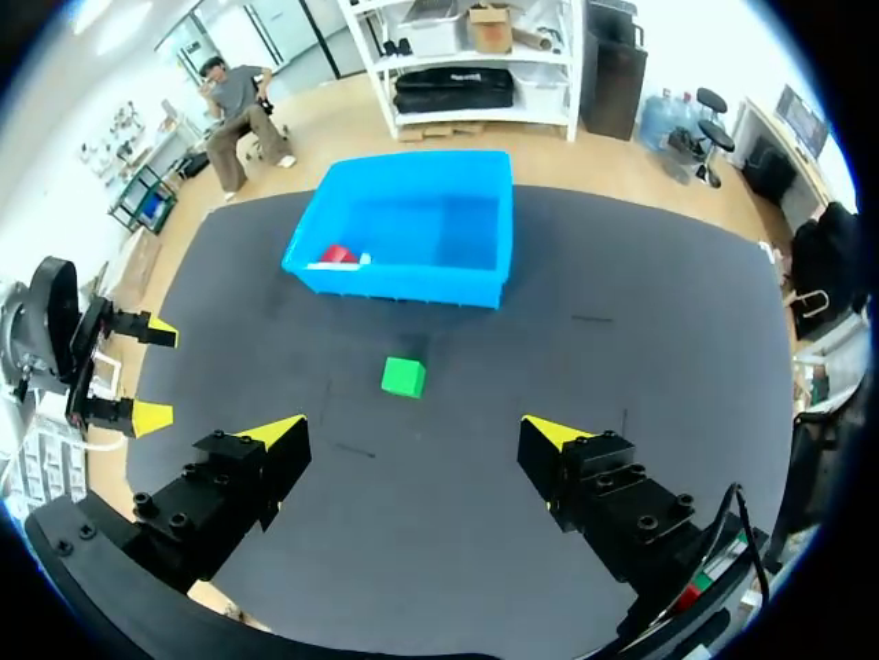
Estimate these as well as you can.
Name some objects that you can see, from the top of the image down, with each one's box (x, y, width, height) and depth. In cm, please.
black bag: [394, 67, 120, 46], 128.8 cm
white shelf: [396, 106, 173, 20], 127.7 cm
blue plastic bin: [282, 151, 230, 157], 34.1 cm
red object: [320, 245, 38, 19], 31.9 cm
green cube: [382, 358, 44, 41], 25.1 cm

